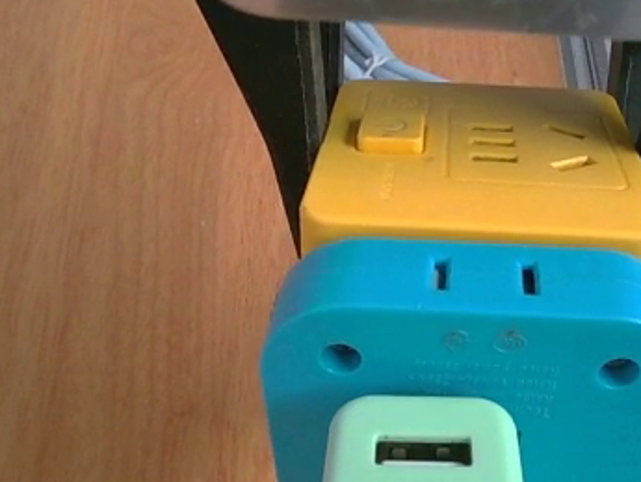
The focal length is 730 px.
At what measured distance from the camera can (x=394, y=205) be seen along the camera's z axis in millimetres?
112

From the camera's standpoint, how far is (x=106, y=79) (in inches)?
14.73

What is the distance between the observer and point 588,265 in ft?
0.329

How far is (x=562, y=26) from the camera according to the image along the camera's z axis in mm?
85

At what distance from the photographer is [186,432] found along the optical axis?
29.2 centimetres

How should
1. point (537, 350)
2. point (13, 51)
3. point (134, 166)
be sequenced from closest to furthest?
point (537, 350), point (134, 166), point (13, 51)

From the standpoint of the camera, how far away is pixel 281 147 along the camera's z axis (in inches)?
5.30

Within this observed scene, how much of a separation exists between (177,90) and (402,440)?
31.2 cm

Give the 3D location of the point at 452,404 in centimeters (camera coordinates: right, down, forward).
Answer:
(1.8, 2.2, 9.7)

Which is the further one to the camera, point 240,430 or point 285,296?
point 240,430

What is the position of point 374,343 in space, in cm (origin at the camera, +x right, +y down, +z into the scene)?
(0.8, 1.4, 9.9)

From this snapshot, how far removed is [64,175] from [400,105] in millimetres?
244

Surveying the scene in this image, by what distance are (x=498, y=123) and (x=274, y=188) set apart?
0.230m

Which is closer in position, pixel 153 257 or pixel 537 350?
pixel 537 350

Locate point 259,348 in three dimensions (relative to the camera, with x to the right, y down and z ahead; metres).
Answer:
(-0.025, 0.046, 0.314)

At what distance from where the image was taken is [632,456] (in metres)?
0.102

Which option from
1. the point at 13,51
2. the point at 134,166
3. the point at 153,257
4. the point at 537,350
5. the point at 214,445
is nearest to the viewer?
the point at 537,350

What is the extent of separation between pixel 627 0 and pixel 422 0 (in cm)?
2.3

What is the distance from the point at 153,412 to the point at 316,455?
19.7 centimetres

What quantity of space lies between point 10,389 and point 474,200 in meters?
0.238

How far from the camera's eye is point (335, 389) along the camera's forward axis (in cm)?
10.4

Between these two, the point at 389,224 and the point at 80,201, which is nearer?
the point at 389,224

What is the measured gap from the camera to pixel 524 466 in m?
0.107
